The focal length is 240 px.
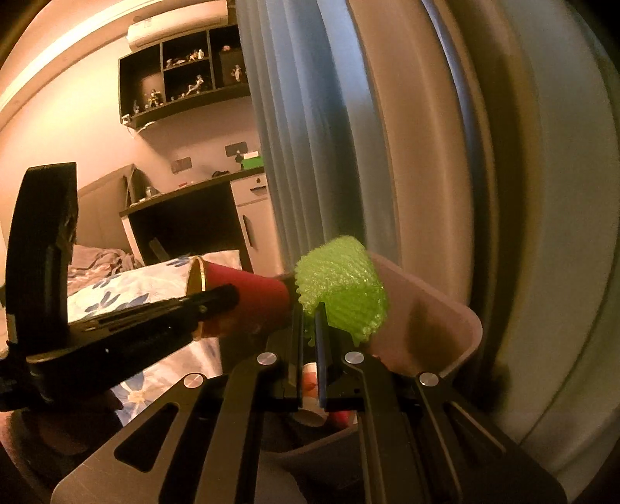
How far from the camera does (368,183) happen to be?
498mm

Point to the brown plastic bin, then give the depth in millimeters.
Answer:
[445,310], 202 millimeters

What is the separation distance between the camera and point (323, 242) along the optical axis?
723 mm

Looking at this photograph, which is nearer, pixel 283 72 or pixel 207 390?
pixel 207 390

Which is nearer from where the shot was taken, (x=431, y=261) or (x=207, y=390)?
(x=207, y=390)

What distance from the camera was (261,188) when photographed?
1.308 m

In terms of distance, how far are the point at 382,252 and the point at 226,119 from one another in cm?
169.8

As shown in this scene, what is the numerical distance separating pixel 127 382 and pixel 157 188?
1852mm

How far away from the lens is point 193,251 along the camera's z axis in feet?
5.104

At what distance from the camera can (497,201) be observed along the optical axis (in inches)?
7.66

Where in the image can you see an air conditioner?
[178, 23]

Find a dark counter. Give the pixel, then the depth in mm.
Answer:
(185, 191), 1223 mm

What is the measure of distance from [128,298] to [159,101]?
5.610 feet

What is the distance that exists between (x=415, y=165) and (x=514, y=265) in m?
0.197

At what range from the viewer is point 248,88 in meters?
1.400

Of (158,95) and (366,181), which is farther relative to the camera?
(158,95)

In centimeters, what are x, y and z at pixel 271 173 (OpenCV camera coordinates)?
(-18.8, -40.5, 113.8)

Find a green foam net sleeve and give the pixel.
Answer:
(341, 287)

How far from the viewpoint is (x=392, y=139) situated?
0.328 meters

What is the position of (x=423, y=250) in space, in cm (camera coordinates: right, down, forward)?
(17.4, -0.7, 33.6)

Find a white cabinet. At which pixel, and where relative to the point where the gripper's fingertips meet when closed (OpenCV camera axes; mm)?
(255, 216), offset (-310, -255, 1232)

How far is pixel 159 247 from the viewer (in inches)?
57.08
